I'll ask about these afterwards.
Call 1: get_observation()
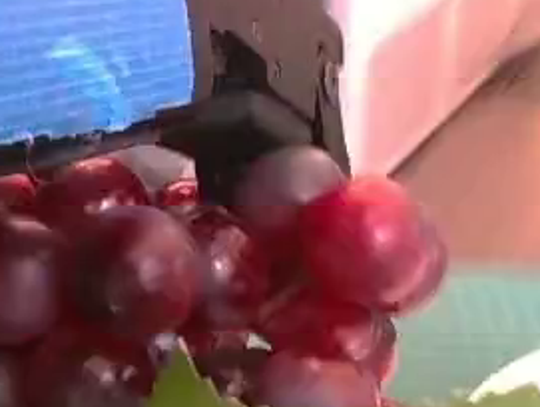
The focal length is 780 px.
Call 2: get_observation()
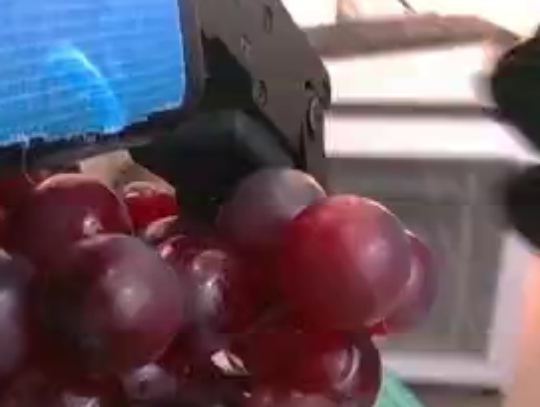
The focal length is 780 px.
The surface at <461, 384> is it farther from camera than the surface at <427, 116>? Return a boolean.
True
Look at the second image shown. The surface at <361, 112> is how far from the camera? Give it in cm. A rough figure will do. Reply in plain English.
The surface at <361, 112> appears at a camera distance of 126 cm.
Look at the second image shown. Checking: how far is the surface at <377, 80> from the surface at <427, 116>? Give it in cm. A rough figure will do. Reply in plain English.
Taking depth into account, the surface at <377, 80> and the surface at <427, 116> are 9 cm apart.
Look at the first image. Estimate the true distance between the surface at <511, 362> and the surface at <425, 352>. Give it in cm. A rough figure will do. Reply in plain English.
Taking depth into account, the surface at <511, 362> and the surface at <425, 352> are 3 cm apart.
